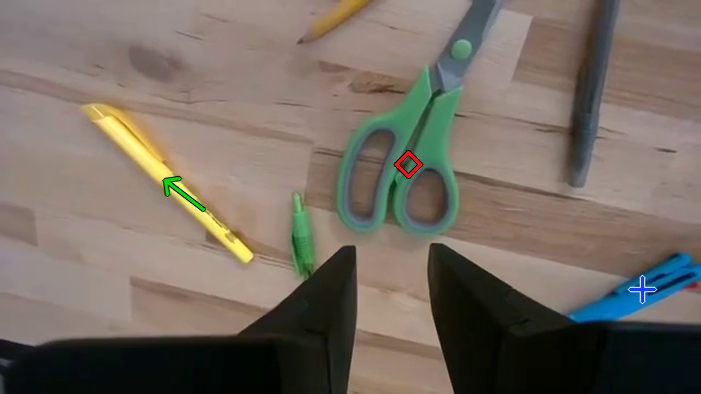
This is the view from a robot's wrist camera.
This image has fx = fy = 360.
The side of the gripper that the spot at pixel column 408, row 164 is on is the right.
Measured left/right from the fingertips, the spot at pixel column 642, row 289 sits 16.8 cm to the right.
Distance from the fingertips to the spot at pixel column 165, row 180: 17.7 cm.
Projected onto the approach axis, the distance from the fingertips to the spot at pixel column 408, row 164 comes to 10.3 cm.
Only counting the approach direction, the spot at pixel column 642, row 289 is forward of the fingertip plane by 9.1 cm.
